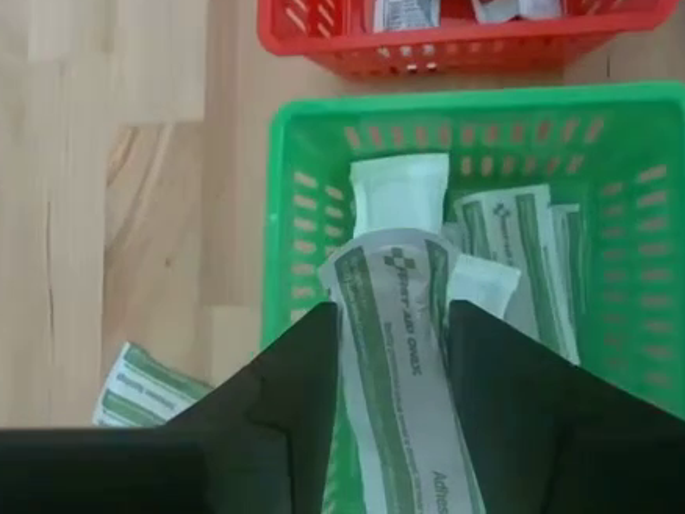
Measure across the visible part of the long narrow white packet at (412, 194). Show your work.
True size ≈ 2.9 cm
Edge pixels: (356, 196), (445, 193)
Size in pixels = sqrt((445 - 356)^2 + (196 - 193)^2) = 89 px
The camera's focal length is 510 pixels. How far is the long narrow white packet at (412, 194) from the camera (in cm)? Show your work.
Distance = focal length * true size / size in pixels = 510 * 2.9 / 89 = 16.6 cm
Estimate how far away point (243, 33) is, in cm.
21.6
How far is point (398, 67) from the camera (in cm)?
17.8
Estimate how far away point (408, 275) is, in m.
0.104
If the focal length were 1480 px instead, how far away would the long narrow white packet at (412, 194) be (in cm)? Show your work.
Distance = focal length * true size / size in pixels = 1480 * 2.9 / 89 = 48.2 cm
